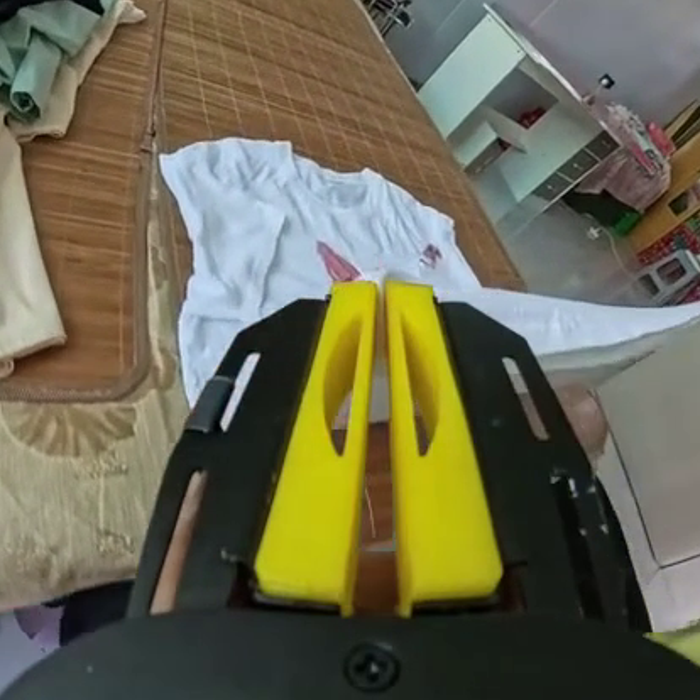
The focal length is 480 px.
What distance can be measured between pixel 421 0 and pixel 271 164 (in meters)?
2.257

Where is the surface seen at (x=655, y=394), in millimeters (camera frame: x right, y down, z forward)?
(1479, 248, 2039)

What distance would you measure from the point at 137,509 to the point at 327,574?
337 mm

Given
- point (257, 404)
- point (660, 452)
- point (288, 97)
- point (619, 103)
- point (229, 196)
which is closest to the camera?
point (257, 404)

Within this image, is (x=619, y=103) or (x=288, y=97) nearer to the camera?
(x=288, y=97)

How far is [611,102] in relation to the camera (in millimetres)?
3149

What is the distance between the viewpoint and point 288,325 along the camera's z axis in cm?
10.5

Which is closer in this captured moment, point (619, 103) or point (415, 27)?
point (415, 27)

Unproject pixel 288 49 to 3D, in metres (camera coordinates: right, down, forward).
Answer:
(-0.151, -0.687, 0.961)

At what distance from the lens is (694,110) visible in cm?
331.2

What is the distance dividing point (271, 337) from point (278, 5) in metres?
1.349

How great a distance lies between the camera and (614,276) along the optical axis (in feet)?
11.267

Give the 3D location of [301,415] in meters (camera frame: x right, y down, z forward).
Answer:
(-0.009, 0.012, 0.086)

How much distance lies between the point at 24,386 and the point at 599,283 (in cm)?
358.1

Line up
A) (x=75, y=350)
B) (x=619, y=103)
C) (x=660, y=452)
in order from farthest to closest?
(x=619, y=103) > (x=660, y=452) > (x=75, y=350)

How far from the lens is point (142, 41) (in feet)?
2.220

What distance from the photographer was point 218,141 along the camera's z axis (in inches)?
25.20

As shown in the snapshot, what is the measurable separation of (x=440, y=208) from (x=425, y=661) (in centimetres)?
98.6

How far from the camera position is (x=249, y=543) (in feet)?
0.223

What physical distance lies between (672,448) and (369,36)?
2187mm

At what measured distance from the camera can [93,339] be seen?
0.426m

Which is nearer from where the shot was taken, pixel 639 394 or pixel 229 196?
pixel 229 196

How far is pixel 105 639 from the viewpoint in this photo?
0.052 m
